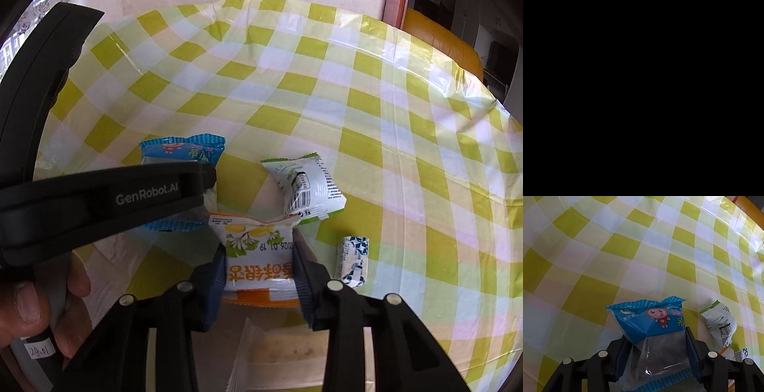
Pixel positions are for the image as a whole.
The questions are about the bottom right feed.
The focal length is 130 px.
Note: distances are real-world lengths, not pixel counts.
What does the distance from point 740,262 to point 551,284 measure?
0.449m

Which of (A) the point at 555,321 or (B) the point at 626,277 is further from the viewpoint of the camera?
(B) the point at 626,277

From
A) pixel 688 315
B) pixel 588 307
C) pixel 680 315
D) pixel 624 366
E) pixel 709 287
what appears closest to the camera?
pixel 624 366

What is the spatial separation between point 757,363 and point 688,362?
7.54 inches

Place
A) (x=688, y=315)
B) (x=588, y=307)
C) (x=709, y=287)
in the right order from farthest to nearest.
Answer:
1. (x=709, y=287)
2. (x=688, y=315)
3. (x=588, y=307)

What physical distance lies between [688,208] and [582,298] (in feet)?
1.157

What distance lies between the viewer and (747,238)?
1.010 feet

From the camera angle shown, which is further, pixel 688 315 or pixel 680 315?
pixel 688 315

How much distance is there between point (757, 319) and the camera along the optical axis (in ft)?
0.662

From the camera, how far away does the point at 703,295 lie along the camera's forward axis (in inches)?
7.51

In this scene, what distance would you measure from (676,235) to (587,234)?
0.637ft

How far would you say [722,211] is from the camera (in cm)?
28.6

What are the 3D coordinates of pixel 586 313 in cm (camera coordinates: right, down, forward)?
(-6.5, 2.1, 13.1)

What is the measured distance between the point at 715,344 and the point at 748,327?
0.113 m

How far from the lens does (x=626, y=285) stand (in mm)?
165

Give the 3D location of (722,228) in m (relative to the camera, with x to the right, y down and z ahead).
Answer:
(0.241, -0.214, 0.300)

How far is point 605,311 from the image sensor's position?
5.46 inches

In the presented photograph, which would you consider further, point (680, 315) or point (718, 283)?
point (718, 283)

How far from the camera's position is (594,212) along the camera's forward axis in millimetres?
202

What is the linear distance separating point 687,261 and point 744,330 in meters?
0.177

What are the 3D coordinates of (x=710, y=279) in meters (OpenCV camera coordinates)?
(0.131, -0.031, 0.222)

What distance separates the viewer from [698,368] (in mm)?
62

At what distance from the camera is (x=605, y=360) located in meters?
0.070
